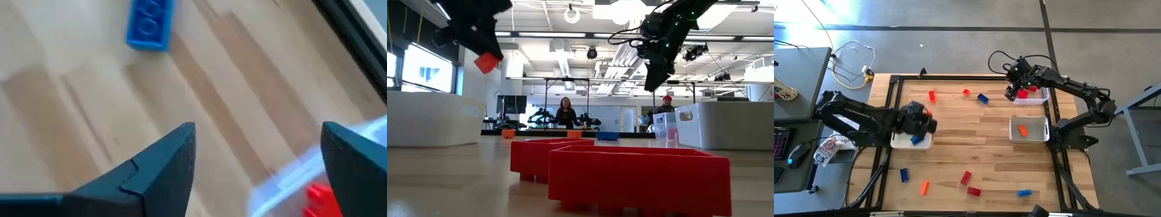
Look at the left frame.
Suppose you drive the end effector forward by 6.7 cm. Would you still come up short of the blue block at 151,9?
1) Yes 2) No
1) Yes
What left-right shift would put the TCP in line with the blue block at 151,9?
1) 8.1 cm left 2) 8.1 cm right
1) 8.1 cm left
